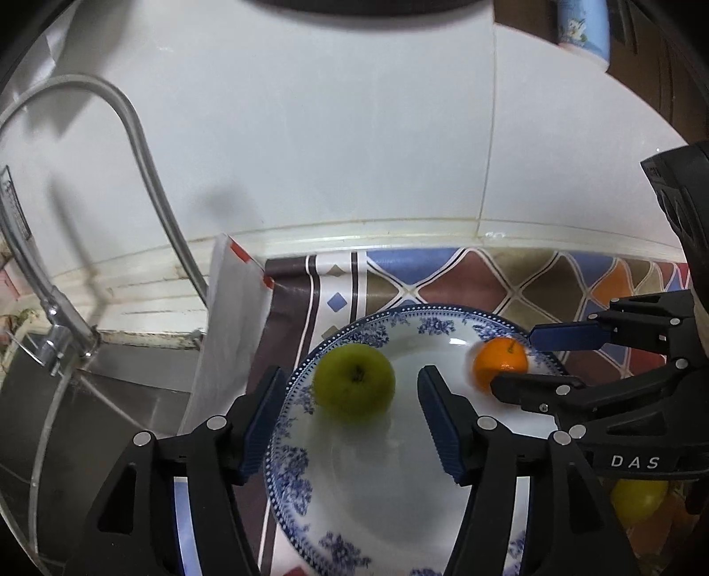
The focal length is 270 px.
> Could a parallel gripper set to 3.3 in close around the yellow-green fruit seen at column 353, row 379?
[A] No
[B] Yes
B
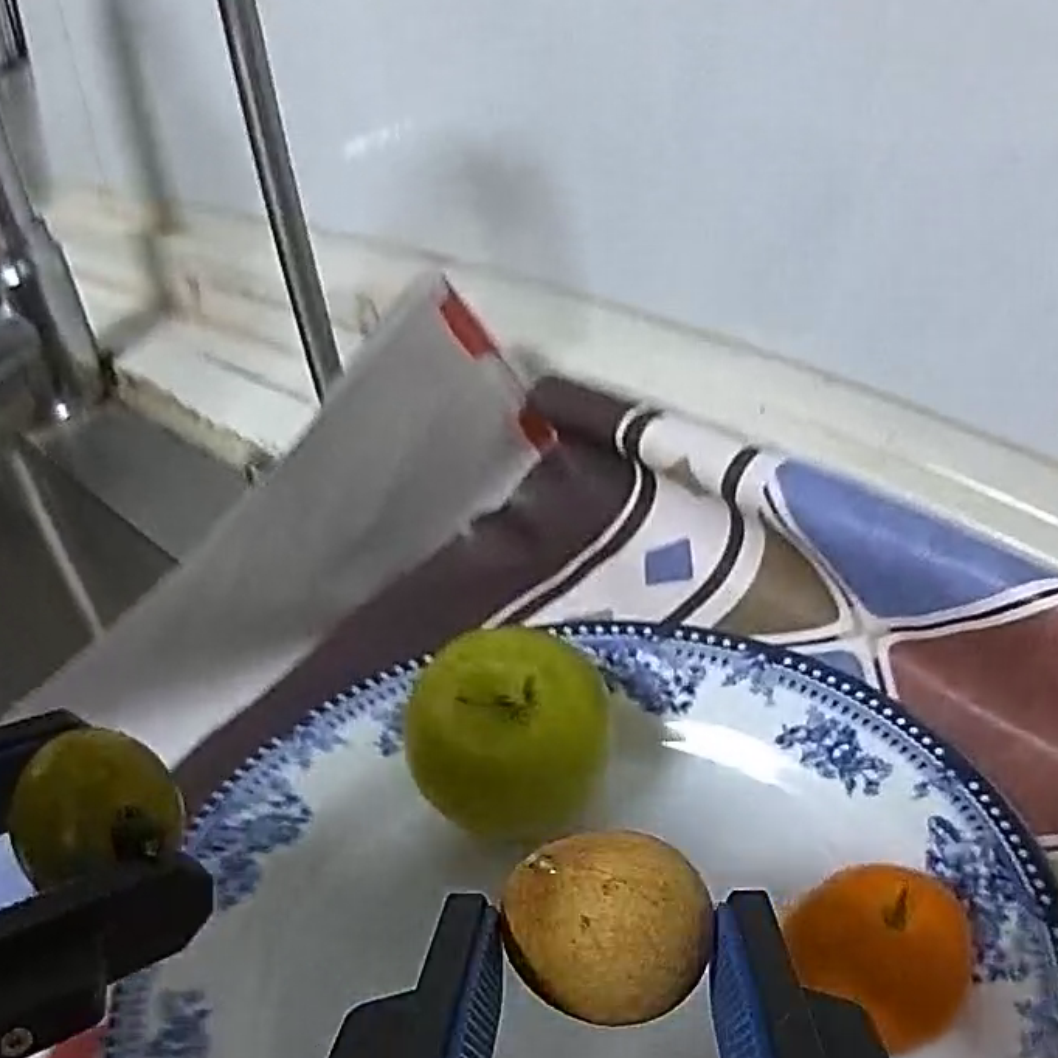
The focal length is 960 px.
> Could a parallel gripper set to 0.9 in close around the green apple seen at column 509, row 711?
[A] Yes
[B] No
B
